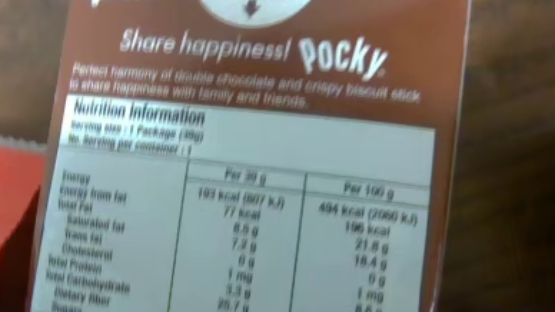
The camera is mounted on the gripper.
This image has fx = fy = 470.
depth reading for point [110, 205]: 78 mm
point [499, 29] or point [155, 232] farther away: point [499, 29]
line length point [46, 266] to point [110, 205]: 16 mm
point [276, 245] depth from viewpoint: 75 mm
